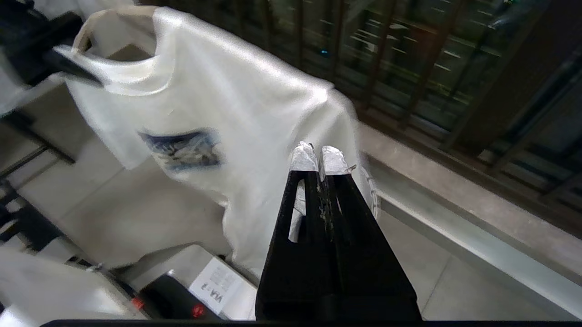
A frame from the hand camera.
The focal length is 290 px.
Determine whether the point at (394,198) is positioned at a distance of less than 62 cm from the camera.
no

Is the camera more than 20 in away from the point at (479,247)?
yes

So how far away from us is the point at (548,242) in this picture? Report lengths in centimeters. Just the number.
69.6

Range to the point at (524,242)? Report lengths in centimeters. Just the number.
70.6

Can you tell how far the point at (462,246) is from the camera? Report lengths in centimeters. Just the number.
90.9

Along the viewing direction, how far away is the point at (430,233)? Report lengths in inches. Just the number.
38.0

